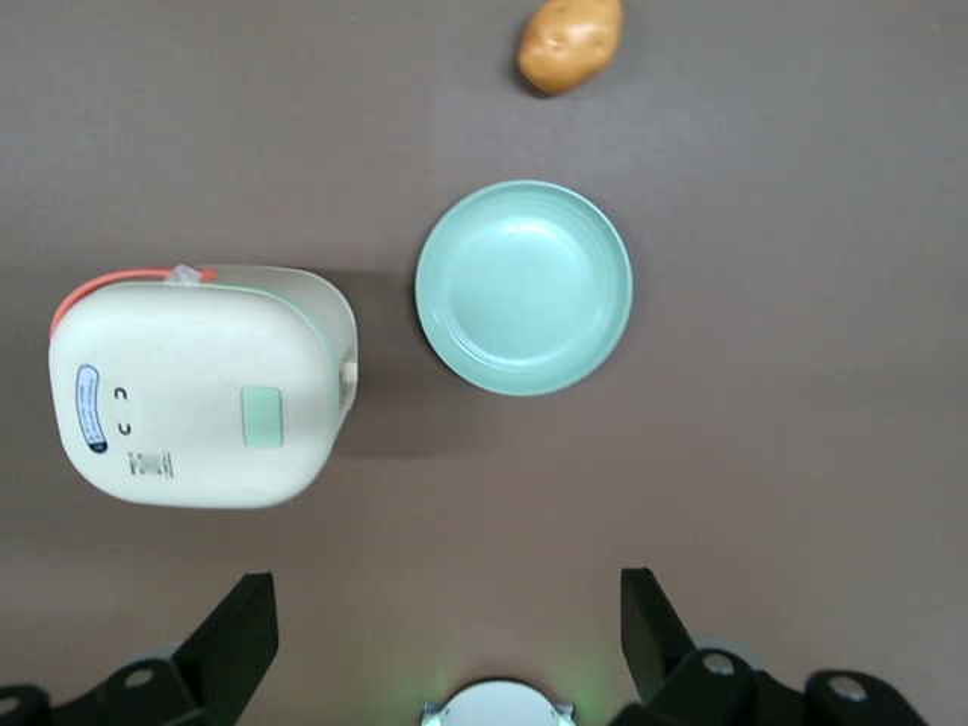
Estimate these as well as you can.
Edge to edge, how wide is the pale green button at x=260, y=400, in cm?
2.5 cm
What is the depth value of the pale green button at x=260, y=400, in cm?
39.3 cm
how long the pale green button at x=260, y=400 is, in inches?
1.7 in
